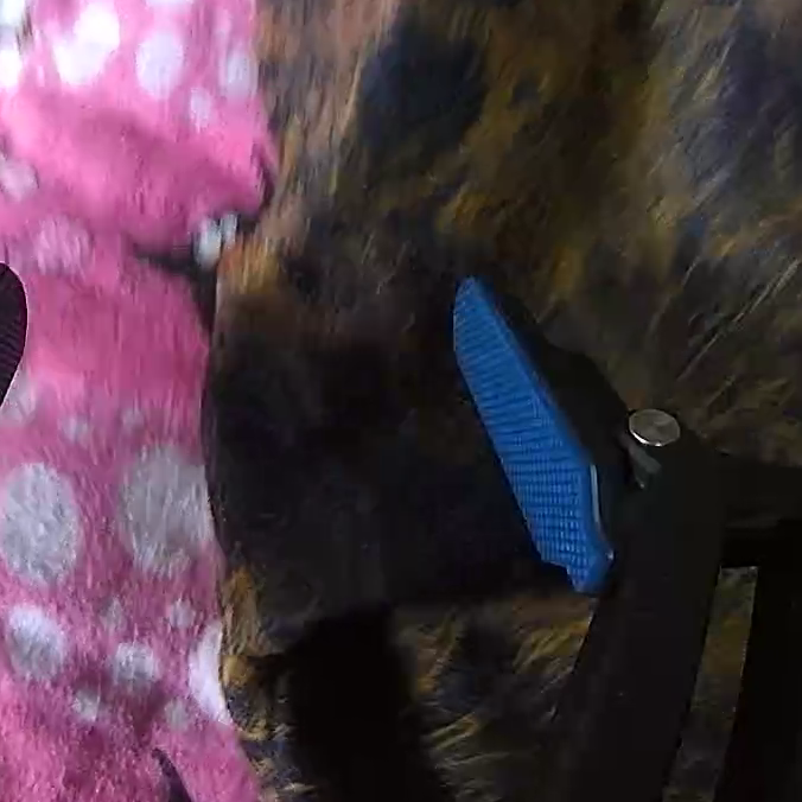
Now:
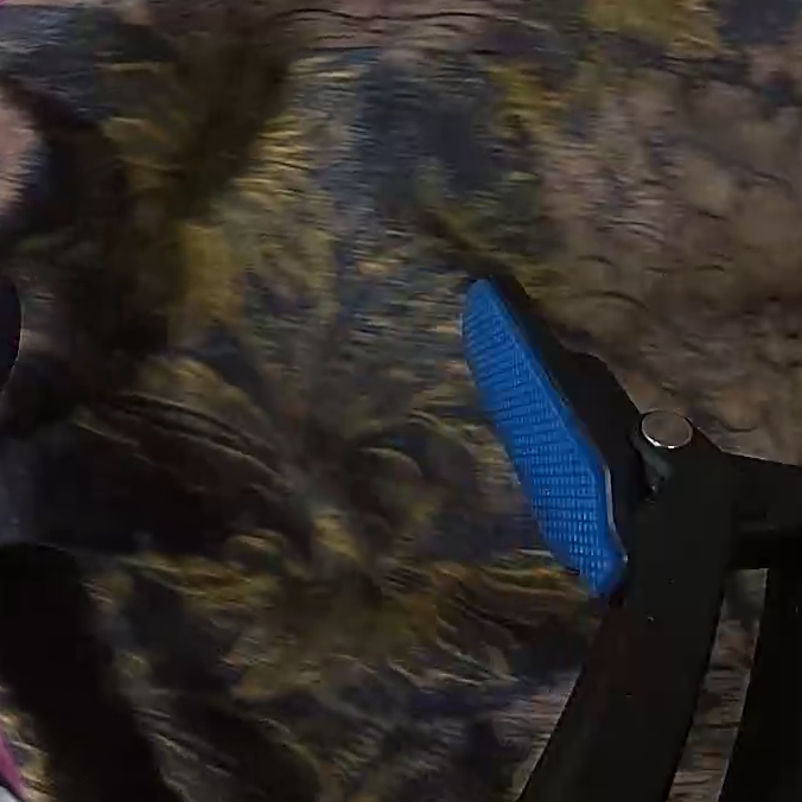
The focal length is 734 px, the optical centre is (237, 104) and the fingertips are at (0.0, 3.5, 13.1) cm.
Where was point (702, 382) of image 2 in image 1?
out of view
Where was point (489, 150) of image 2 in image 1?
out of view
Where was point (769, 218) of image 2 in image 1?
out of view
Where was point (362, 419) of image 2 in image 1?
[715, 414]
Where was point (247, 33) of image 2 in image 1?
out of view
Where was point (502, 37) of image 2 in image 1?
out of view
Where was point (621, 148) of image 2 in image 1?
out of view
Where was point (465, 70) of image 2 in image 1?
out of view
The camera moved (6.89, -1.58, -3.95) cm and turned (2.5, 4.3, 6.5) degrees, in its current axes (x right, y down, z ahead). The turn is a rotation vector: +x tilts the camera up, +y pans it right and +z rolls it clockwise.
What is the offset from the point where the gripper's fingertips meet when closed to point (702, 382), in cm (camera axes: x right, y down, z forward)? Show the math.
Same point in image 1: out of view, so can't triangulate
Depth by eye ≈ 16.1 cm
Right of the camera ≈ 12.8 cm
Down from the camera ≈ 7.6 cm
From the fingertips = (right, down, depth) − fingertips = (12.8, 7.6, 16.1) − (0.0, 3.5, 13.1) = (12.8, 4.1, 3.0) cm
Would the fingertips close on that exact spot? no
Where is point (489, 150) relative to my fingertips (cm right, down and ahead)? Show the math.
Same point in image 1: out of view, so can't triangulate
Depth by eye ≈ 18.9 cm
Right of the camera ≈ 6.8 cm
Down from the camera ≈ 1.2 cm
From the fingertips = (right, down, depth) − fingertips = (6.8, 1.2, 18.9) − (0.0, 3.5, 13.1) = (6.8, -2.3, 5.8) cm
Would the fingertips close on that exact spot? no
